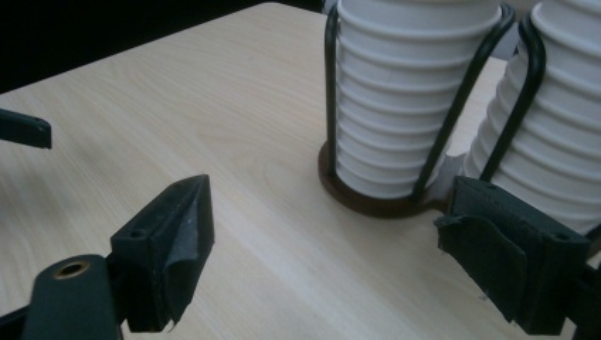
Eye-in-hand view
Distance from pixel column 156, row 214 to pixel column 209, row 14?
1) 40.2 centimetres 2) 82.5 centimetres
2
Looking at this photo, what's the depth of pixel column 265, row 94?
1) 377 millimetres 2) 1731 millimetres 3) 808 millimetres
1
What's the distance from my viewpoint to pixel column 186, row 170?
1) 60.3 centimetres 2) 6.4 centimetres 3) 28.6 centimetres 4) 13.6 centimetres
3
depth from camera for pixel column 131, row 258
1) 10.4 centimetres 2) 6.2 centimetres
2
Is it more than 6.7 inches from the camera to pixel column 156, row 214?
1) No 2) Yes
1
